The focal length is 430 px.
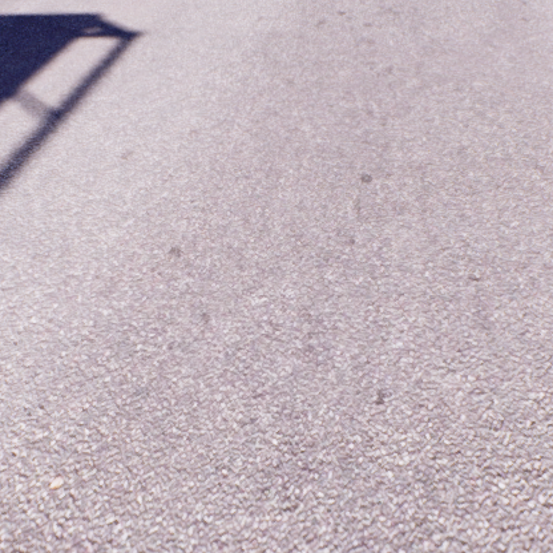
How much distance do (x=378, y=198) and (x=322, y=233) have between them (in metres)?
0.28

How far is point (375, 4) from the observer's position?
10.4 feet

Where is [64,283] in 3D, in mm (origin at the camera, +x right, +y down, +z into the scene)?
(-648, 26, 1258)

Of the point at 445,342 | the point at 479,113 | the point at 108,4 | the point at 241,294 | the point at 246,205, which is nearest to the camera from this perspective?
the point at 445,342

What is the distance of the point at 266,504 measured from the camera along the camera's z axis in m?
0.81

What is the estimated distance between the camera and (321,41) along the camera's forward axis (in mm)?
2683

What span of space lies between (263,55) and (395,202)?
4.91ft

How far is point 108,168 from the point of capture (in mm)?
1728

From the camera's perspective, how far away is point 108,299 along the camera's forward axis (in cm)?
121

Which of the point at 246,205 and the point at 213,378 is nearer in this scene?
the point at 213,378

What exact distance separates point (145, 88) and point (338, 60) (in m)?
1.04

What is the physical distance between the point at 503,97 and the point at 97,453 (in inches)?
87.2

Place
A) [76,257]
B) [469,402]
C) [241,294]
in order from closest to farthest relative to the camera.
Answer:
[469,402] < [241,294] < [76,257]

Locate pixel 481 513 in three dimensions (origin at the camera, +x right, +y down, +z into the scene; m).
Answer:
(0.40, 0.46, 0.81)

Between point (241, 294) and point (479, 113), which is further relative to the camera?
point (479, 113)

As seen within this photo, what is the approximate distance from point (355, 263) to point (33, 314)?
96 centimetres

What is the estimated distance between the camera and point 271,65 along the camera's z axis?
2.44m

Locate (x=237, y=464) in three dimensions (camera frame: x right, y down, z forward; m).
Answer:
(-0.08, 0.41, 0.87)

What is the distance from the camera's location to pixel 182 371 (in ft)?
3.40

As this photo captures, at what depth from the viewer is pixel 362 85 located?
2233 mm

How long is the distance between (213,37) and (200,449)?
265cm

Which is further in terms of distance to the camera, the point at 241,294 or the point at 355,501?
the point at 241,294

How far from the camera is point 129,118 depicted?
6.67 ft
